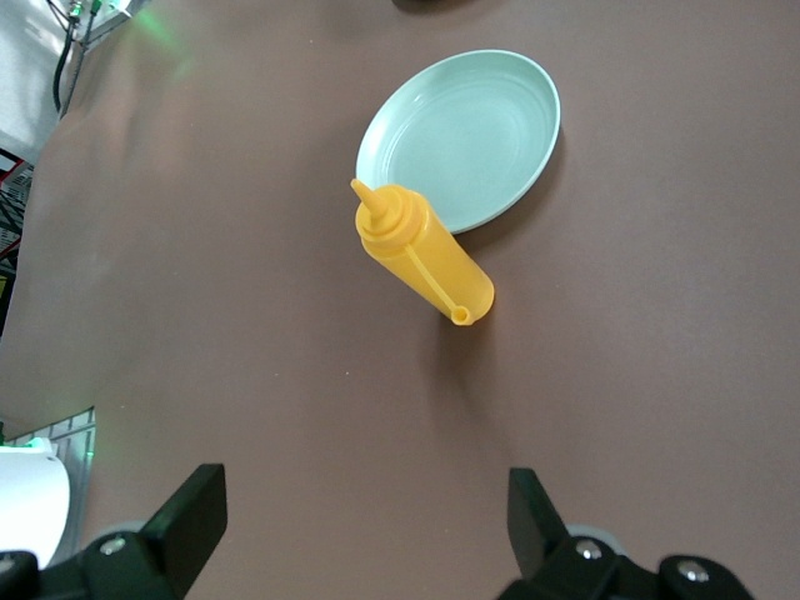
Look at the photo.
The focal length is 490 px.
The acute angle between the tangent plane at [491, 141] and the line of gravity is 88°.
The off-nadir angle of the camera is 35°.
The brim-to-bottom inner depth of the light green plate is 0.02 m.
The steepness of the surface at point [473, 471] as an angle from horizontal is 0°.
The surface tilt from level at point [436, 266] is 90°.
